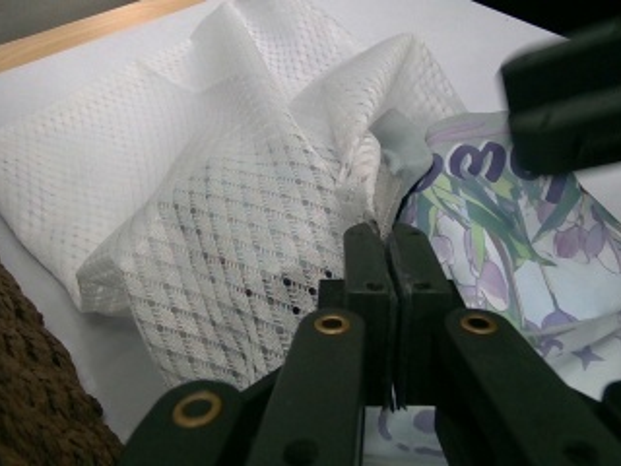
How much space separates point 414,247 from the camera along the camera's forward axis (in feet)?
0.306

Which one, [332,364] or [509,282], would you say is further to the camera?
[509,282]

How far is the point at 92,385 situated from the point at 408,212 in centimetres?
15.2

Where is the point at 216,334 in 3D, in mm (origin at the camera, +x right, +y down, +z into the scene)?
(-32, 35, 145)

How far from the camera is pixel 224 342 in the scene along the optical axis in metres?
0.145

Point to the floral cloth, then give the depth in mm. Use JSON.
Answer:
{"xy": [528, 263], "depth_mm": 123}

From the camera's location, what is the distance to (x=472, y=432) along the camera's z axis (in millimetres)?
61

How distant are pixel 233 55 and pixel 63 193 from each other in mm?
149

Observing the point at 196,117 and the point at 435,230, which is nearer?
the point at 435,230

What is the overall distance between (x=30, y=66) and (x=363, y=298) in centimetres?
36.7

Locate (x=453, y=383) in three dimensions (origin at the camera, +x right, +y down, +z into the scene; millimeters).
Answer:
(23, 24, 67)

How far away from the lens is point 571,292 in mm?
118

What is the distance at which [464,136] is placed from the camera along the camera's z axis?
0.443ft

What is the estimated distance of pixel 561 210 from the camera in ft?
0.422

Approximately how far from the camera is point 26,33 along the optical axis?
4.873 feet

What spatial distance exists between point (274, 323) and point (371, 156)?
0.062 meters

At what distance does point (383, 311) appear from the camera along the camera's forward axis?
77 mm

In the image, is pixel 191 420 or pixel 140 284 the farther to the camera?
pixel 140 284

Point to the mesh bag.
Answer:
(218,224)
